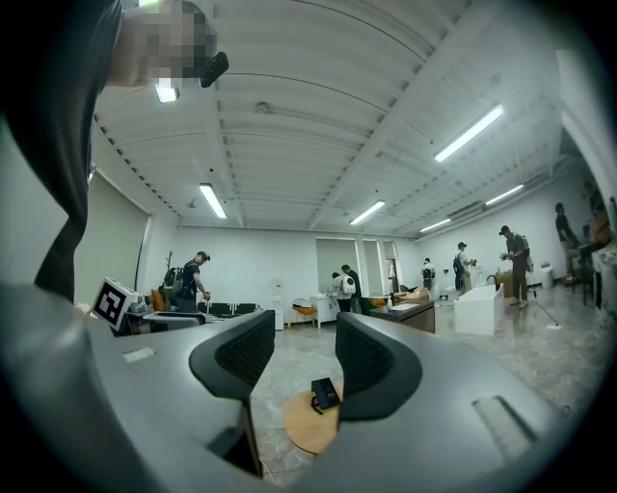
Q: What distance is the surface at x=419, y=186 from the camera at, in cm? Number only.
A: 251.8
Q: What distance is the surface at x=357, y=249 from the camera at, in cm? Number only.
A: 479.9
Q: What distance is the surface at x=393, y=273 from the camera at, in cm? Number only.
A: 499.2
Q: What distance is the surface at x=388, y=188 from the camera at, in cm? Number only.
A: 266.3
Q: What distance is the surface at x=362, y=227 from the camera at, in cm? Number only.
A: 467.0
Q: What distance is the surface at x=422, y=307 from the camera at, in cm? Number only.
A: 142.7
